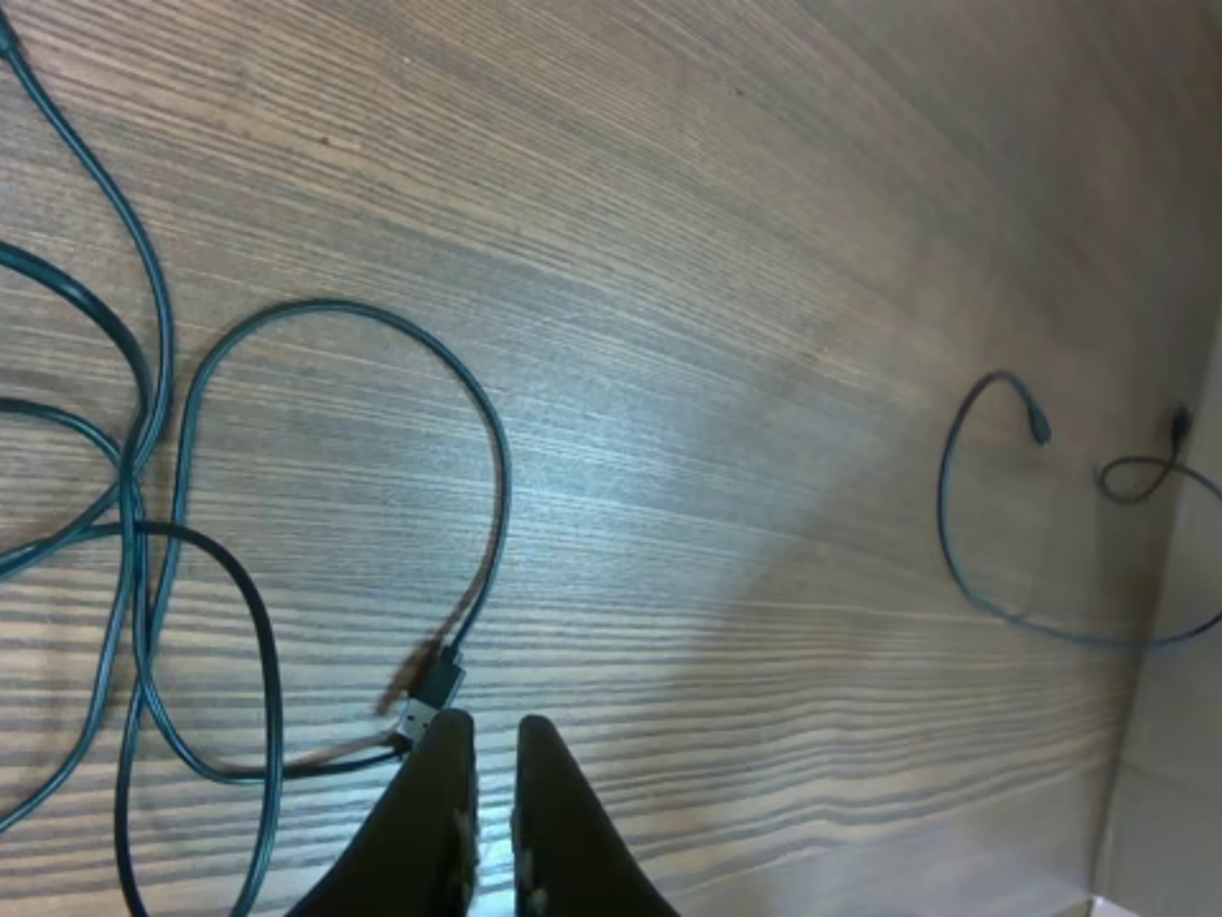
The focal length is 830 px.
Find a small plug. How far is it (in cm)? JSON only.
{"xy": [441, 676], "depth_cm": 29.4}
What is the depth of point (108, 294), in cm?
21.7
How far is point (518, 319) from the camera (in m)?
0.299
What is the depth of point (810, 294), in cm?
40.1
